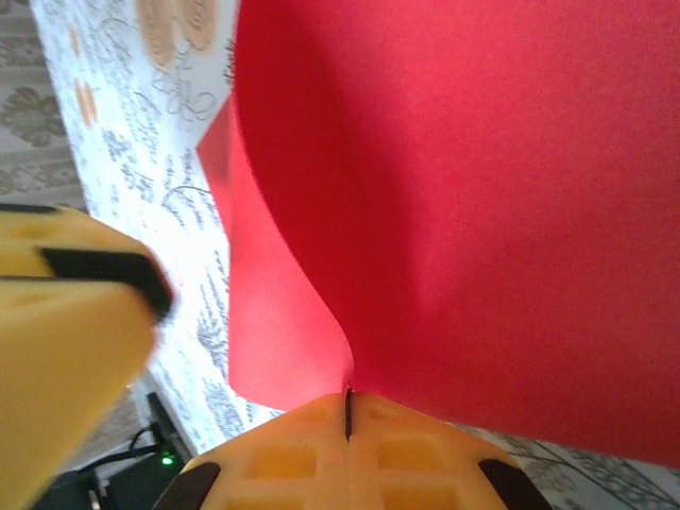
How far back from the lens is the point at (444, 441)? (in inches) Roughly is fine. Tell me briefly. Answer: The depth of the point at (444, 441) is 3 inches.
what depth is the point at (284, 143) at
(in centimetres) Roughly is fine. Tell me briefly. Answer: In this image, the depth of the point at (284, 143) is roughly 8 centimetres.
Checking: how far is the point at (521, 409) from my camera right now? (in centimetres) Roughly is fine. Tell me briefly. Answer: From the viewpoint of this photo, the point at (521, 409) is 7 centimetres away.
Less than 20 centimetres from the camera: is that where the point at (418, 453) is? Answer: yes
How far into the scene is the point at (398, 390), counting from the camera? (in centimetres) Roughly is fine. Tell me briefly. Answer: From the lens, the point at (398, 390) is about 9 centimetres away.
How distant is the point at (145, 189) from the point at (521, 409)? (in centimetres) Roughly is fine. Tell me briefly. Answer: The estimated distance from the point at (145, 189) to the point at (521, 409) is 23 centimetres.
